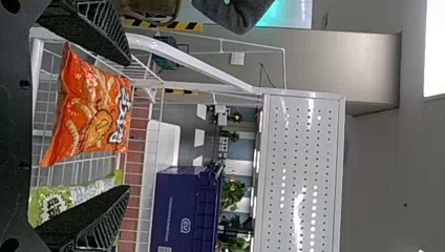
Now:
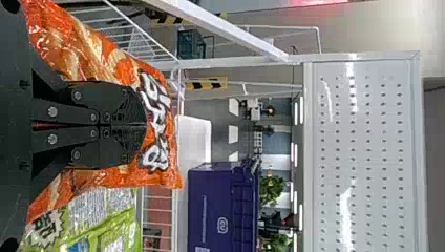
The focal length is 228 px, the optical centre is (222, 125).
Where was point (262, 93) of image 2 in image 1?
[230, 104]
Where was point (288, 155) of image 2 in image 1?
[250, 162]
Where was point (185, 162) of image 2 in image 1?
[154, 164]
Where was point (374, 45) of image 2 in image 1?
[329, 70]
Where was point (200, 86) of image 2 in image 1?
[172, 91]
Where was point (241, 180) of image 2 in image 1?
[206, 184]
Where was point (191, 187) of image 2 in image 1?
[158, 188]
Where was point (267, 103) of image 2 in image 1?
[234, 109]
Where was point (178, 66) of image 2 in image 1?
[162, 86]
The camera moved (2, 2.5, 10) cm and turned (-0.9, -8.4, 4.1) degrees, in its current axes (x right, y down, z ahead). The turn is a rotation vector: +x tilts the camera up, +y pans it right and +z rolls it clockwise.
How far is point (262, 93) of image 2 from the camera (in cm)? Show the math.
Match in image 1: (230, 104)
Lens distortion: small
Without the rotation = (230, 104) rotated by (0.9, 8.4, -4.1) degrees = (262, 98)
Shift in y = 98 - 93 = 5 px, too small to triangulate
Depth: about 232.9 cm
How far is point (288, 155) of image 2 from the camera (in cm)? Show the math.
Match in image 1: (250, 162)
Lens distortion: small
Without the rotation = (250, 162) rotated by (0.9, 8.4, -4.1) degrees = (287, 156)
Shift in x = 287 - 288 = -1 px, too small to triangulate
Depth: about 851.4 cm
